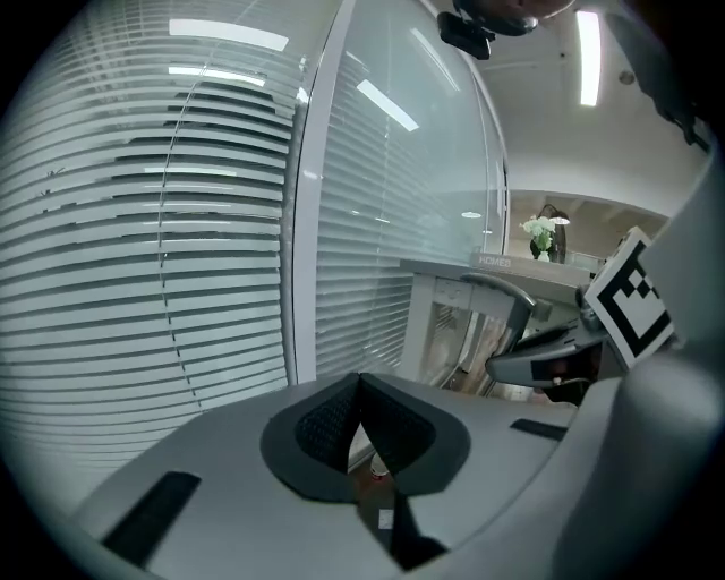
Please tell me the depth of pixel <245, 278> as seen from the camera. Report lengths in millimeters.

187 mm

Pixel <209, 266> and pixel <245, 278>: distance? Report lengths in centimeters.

4.5 cm

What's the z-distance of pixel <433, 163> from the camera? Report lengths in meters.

0.404 m

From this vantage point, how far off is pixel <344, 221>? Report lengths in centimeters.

26.8 cm

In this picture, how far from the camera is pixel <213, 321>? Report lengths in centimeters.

16.8 cm

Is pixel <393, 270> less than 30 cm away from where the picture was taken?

no

